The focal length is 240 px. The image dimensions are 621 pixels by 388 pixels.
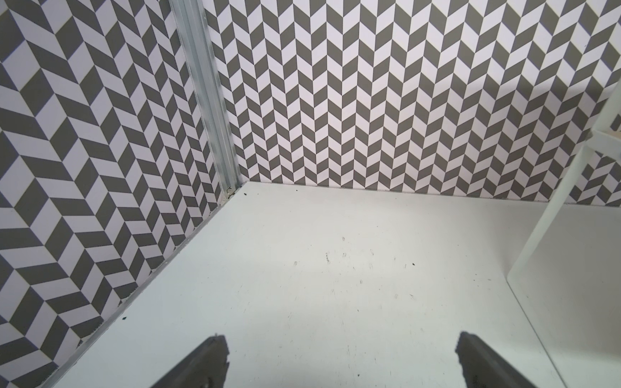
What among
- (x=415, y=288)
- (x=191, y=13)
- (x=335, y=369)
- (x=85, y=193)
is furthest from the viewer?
(x=191, y=13)

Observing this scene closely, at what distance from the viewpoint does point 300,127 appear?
0.450 m

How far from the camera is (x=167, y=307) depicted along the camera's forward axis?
0.266 m

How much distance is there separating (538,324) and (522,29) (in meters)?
0.356

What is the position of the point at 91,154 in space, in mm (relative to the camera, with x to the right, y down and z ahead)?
(-250, -43, 288)

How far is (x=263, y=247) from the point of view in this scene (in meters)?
0.334

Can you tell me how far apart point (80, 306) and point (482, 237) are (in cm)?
51.9

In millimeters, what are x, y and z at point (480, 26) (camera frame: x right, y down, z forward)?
(239, -221, 326)

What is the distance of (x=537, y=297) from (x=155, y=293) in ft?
1.387

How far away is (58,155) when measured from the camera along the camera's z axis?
26.1cm

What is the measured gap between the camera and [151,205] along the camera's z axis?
0.370 metres

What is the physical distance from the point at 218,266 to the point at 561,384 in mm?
349

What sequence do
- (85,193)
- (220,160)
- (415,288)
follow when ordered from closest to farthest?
(415,288) < (85,193) < (220,160)

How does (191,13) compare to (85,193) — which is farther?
(191,13)

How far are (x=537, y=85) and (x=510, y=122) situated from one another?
0.183 feet

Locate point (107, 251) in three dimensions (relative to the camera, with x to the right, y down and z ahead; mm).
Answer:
(-254, 67, 313)

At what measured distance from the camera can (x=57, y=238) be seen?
26.6cm

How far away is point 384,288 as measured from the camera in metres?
0.263

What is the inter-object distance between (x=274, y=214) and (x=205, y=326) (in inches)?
7.33

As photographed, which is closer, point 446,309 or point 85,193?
point 446,309

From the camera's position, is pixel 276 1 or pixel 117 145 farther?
pixel 276 1

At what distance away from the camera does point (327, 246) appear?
327 millimetres

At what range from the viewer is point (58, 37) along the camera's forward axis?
252 mm
